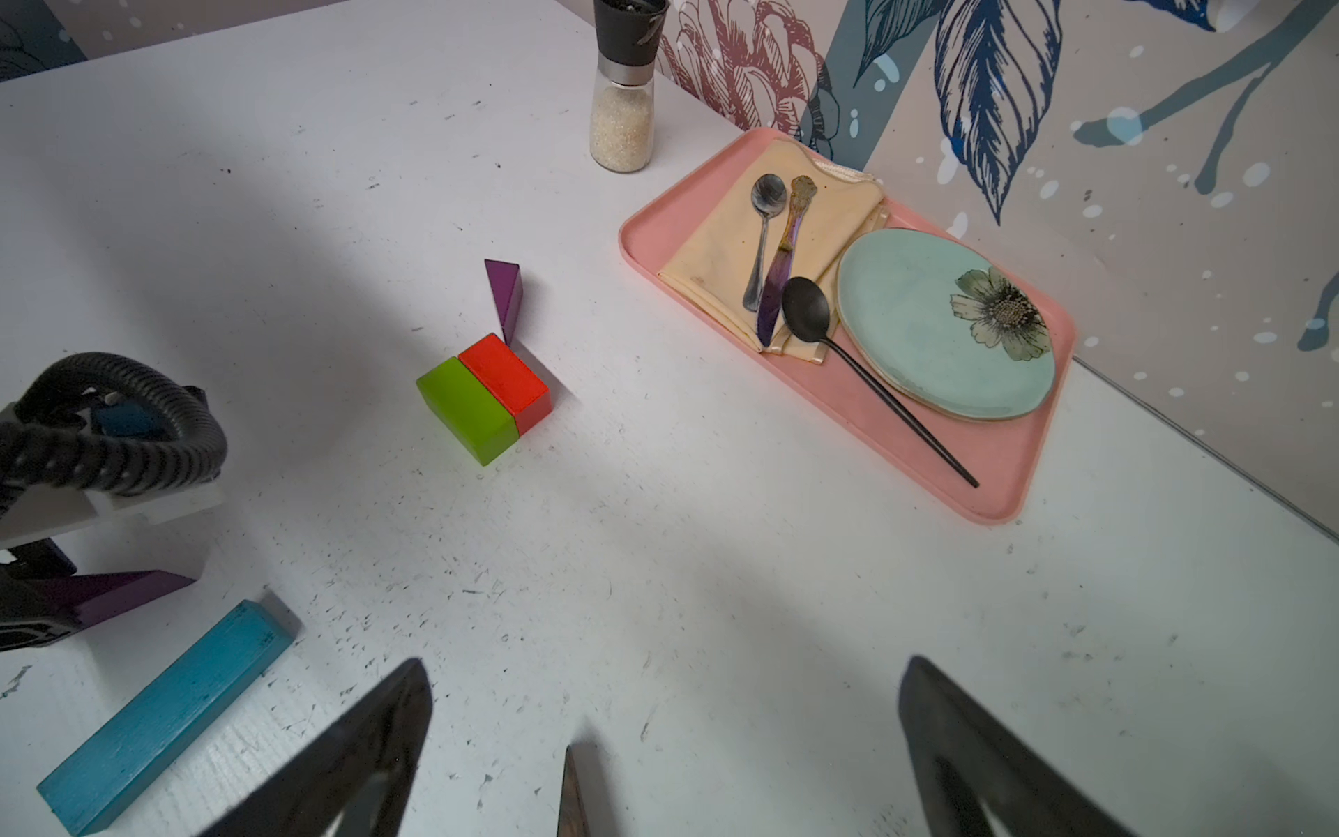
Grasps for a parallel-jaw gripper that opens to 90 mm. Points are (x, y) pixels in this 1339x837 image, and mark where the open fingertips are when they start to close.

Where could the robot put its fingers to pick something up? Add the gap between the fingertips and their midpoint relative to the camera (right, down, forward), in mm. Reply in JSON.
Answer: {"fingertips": [[423, 438], [536, 366]], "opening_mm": 88, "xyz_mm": [-126, -9, 325]}

